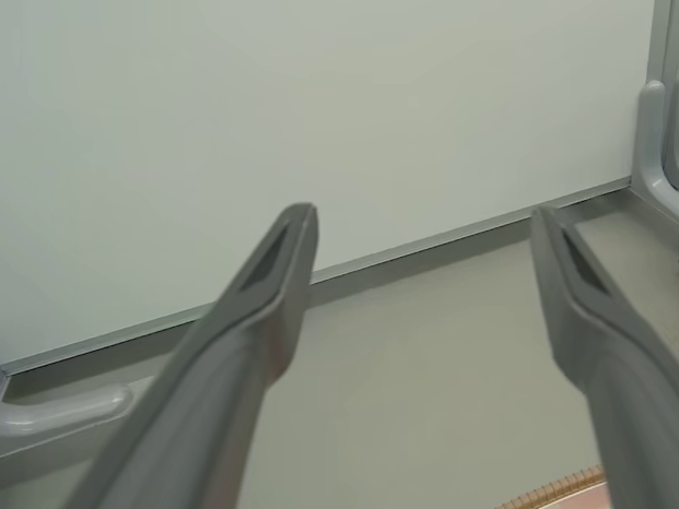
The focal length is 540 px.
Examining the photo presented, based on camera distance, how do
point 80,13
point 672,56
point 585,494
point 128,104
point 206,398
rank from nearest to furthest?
point 206,398 → point 585,494 → point 80,13 → point 128,104 → point 672,56

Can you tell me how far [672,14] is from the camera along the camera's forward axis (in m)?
0.644

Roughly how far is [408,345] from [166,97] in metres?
0.422

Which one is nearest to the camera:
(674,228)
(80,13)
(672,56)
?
(80,13)

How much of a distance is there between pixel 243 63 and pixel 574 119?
0.453m

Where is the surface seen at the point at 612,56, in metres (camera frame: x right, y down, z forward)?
(0.370, -0.268, 0.657)

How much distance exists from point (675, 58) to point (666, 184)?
7.32 inches

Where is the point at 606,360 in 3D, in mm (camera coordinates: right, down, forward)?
(37, 15, 71)

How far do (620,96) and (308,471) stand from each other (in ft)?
2.077

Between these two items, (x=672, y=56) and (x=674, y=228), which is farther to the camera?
(x=674, y=228)

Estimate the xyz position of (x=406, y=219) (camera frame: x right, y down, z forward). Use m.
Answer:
(0.094, -0.050, 0.733)

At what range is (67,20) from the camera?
51.3 centimetres

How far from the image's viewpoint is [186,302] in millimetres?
731

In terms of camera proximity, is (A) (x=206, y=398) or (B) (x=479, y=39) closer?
(A) (x=206, y=398)

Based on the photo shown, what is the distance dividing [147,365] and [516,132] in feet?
1.956

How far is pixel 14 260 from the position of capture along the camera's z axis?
64.5 centimetres

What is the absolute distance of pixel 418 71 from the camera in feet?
2.017

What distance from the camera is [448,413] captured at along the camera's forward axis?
0.627m

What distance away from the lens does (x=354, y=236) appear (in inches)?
28.83

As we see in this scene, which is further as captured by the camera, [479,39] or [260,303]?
[479,39]

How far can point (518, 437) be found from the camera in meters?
0.584

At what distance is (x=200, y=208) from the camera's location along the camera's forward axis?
657 millimetres

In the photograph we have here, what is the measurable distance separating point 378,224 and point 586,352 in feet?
2.144
